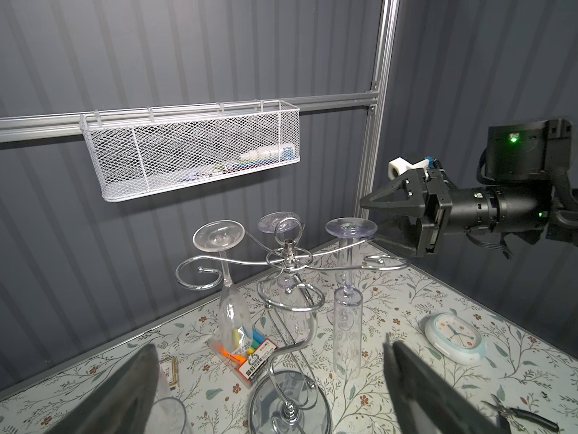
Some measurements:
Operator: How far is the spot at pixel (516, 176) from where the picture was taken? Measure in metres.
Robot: 0.283 m
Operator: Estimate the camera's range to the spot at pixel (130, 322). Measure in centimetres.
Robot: 59.1 cm
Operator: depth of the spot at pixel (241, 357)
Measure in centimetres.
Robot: 51.3 cm
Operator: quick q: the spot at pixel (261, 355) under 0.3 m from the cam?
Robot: no
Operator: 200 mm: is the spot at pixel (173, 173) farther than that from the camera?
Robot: yes
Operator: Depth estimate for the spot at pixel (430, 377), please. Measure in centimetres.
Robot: 7.5 cm
